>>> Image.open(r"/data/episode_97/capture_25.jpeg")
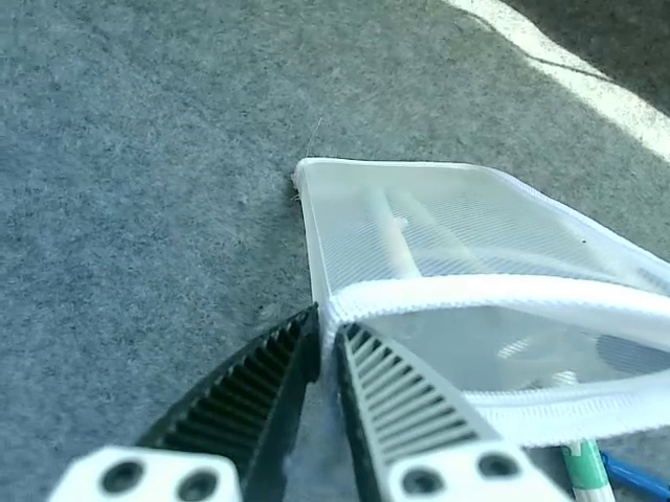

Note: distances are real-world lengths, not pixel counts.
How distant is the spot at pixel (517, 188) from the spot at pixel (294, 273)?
Around 15.9 centimeters
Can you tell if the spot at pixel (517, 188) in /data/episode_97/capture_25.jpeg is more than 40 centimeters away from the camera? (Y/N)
N
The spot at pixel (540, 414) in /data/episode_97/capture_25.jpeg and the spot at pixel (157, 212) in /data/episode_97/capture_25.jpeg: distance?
Around 25.6 centimeters
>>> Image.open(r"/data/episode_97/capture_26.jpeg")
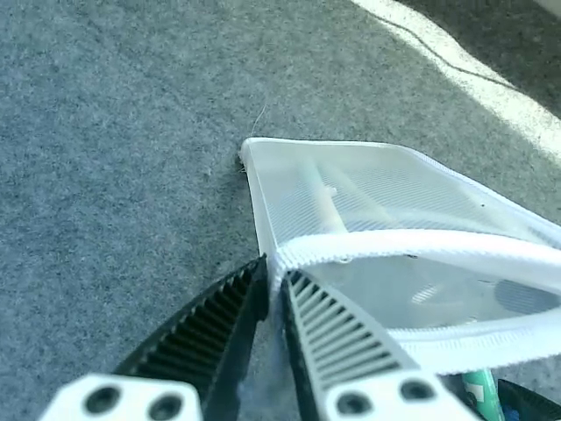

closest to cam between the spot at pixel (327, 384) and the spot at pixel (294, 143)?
The spot at pixel (327, 384)
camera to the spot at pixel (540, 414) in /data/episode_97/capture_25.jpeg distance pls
Around 13.5 centimeters
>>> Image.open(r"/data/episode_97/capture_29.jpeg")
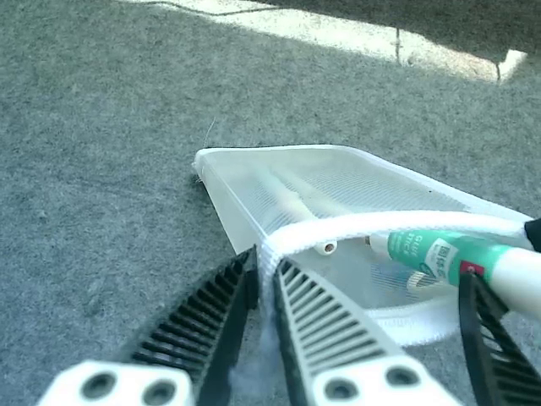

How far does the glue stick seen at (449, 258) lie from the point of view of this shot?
Around 15.5 centimeters
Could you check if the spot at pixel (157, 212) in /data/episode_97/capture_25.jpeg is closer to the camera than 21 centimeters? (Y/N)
N
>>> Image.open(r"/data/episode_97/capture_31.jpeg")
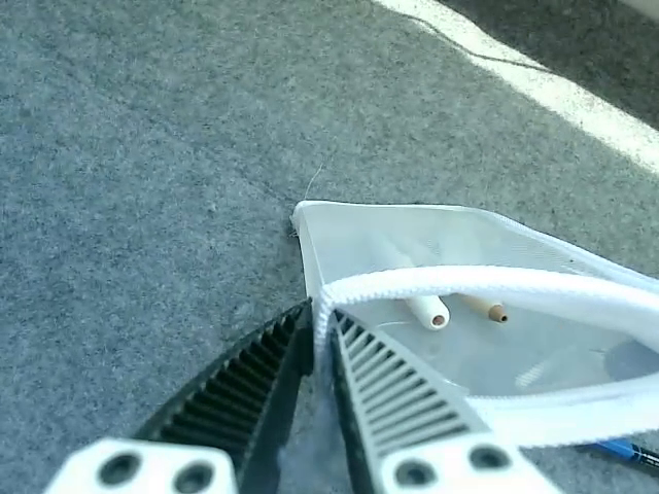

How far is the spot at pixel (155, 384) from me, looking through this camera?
Around 29.0 centimeters
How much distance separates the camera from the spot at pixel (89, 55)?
Around 35.1 centimeters
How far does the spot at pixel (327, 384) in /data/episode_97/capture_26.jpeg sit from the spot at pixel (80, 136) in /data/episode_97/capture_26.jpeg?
Around 29.3 centimeters
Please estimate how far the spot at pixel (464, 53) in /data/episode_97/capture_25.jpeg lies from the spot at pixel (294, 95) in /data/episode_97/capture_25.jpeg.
Around 13.2 centimeters
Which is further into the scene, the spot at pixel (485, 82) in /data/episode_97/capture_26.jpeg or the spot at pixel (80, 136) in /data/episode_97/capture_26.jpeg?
The spot at pixel (485, 82) in /data/episode_97/capture_26.jpeg
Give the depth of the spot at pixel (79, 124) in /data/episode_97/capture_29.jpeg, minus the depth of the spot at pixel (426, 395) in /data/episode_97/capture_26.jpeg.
25.9 centimeters
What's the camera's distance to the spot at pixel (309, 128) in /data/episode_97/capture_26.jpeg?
Around 32.7 centimeters
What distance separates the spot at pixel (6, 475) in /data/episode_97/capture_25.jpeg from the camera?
Around 26.5 centimeters
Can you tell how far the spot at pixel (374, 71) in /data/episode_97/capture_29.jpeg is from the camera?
Around 37.0 centimeters
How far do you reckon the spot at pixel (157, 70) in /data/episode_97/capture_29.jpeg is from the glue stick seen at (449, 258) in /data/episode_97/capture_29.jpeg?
Around 30.5 centimeters
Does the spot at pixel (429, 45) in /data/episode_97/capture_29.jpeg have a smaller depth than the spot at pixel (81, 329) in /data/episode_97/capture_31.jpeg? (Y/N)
N
